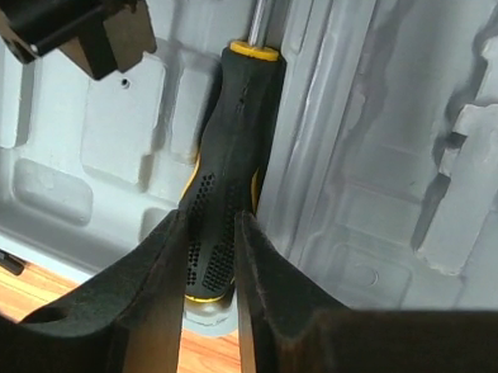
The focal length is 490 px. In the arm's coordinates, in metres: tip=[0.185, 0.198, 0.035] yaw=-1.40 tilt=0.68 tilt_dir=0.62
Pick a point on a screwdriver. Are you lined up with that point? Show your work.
Screwdriver: pixel (224, 183)
Going straight down, the gripper lands at: (213, 223)
Gap right in the image ≈ 0.003 m
Gap up in the image ≈ 0.013 m
Image right, in the arm's axes = (cos(yaw), sin(yaw)) = (cos(-1.40), sin(-1.40)) = (0.170, -0.985)
Image up, in the arm's axes = (-sin(yaw), cos(yaw)) = (0.985, 0.170)
Move = gap right * image right + gap up * image up = 0.003 * (0.170, -0.985) + 0.013 * (0.985, 0.170) = (0.013, -0.001) m
Goal = tip + move = (0.185, 0.198) + (0.013, -0.001) = (0.198, 0.197) m
Length of the move = sqrt(0.013^2 + (-0.001)^2) = 0.013 m
Lined up (within 0.02 m)? 0.013 < 0.02, so yes
